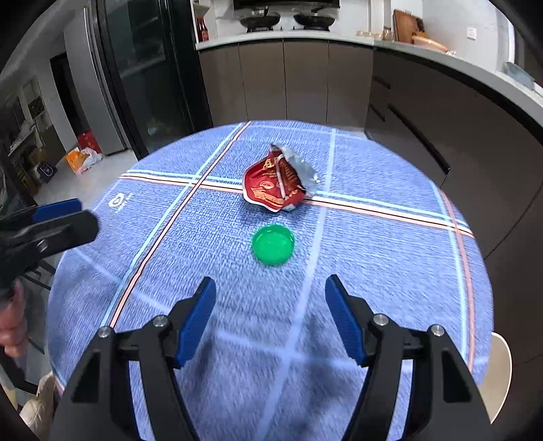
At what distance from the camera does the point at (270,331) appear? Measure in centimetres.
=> ~14.0 cm.
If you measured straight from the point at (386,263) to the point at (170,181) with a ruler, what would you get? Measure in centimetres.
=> ~28.0 cm.
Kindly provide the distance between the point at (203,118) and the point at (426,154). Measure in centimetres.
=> ~153.6 cm.
